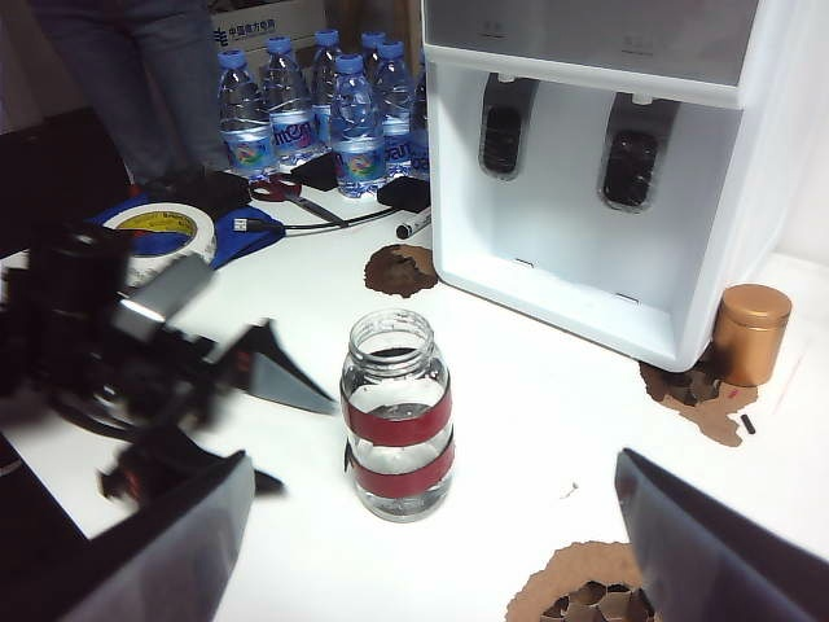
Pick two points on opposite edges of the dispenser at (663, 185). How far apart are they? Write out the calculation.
True size: about 32.6 cm
Opposite edges: (431, 185), (795, 185)
Size in pixels = 795 - 431 = 364 px
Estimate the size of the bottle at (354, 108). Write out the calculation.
True size: about 16.8 cm
Opposite edges: (349, 54), (362, 195)
Size in pixels = sqrt((362 - 349)^2 + (195 - 54)^2) = 142 px
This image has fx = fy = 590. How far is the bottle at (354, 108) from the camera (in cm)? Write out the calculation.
Distance from the camera = focal length * true size / size in pixels = 590 * 16.8 / 142 = 69.8 cm
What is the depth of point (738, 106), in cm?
34.8
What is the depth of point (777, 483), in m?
0.397
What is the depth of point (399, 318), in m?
0.340
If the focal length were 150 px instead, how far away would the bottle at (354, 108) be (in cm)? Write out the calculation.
Distance from the camera = focal length * true size / size in pixels = 150 * 16.8 / 142 = 17.7 cm
